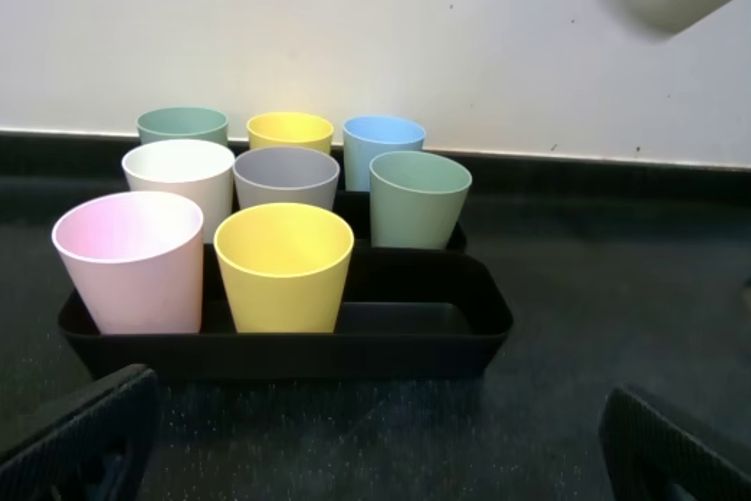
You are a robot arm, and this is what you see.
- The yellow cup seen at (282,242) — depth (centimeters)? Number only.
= 30.6
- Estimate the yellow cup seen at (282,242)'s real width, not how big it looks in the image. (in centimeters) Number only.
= 6.8
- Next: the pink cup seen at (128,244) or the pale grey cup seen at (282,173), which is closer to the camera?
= pink cup
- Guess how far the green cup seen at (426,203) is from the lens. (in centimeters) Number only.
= 34.6
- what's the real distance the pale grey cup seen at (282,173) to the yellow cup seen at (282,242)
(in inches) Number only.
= 3.9
